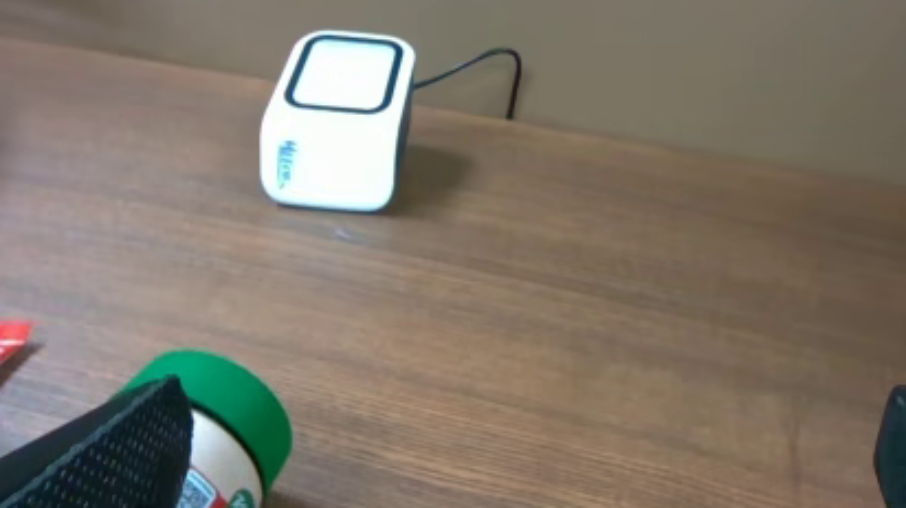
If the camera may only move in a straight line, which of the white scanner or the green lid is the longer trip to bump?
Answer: The white scanner
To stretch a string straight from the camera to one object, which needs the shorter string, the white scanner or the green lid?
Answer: The green lid
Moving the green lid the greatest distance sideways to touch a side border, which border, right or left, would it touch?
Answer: Right
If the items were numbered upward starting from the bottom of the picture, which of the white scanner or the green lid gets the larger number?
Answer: The white scanner
